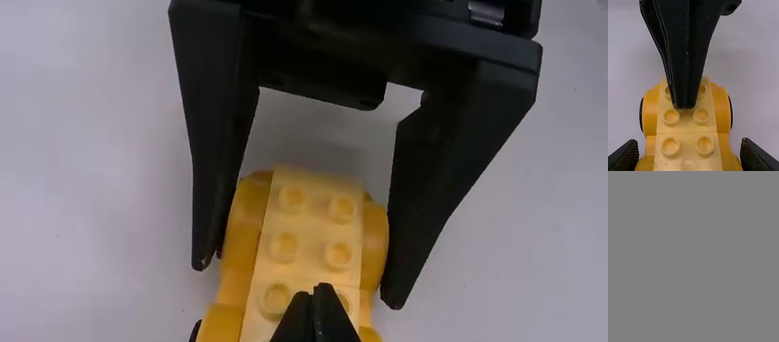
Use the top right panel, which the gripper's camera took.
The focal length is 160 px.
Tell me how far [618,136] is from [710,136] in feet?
0.259

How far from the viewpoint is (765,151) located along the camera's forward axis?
0.245 ft

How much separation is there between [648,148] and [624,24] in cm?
18.4

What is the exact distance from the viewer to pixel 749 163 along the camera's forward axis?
80mm

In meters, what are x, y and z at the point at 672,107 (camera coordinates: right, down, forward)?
(-0.012, 0.012, 0.089)

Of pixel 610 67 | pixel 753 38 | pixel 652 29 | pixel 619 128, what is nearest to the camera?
pixel 652 29

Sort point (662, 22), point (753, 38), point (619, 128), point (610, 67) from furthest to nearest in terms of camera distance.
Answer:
point (753, 38)
point (610, 67)
point (619, 128)
point (662, 22)

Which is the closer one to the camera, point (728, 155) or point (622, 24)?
point (728, 155)

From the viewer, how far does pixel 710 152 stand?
2.93 inches

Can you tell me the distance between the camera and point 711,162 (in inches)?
2.91

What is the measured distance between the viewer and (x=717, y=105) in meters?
0.100

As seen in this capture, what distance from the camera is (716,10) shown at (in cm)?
7.1

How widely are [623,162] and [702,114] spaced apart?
0.146ft

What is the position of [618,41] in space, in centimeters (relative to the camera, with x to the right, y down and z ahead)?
(-8.9, -5.2, 19.1)

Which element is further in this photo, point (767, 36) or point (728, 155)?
point (767, 36)

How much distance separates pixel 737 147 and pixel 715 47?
0.365 ft

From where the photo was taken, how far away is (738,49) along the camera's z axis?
18.5cm

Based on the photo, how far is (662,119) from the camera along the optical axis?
84mm

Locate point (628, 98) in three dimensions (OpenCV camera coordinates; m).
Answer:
(-0.058, 0.012, 0.144)

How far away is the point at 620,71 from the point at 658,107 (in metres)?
0.089

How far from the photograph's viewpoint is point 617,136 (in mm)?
123

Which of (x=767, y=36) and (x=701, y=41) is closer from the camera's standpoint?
(x=701, y=41)

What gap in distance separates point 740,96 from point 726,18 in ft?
0.413
